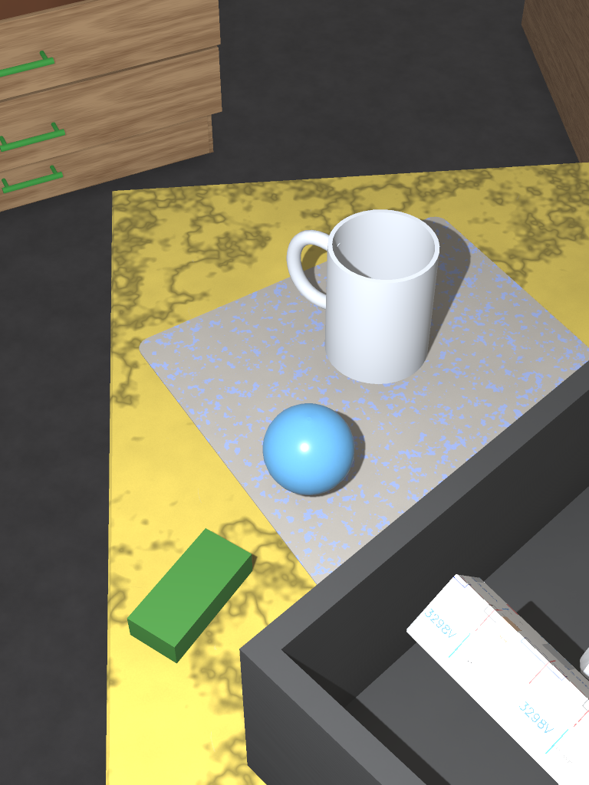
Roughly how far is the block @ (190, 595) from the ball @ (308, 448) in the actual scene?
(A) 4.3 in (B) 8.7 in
A

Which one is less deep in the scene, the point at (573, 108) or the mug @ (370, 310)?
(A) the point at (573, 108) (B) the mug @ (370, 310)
B

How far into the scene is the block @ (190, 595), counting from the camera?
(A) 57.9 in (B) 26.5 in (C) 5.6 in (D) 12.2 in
B

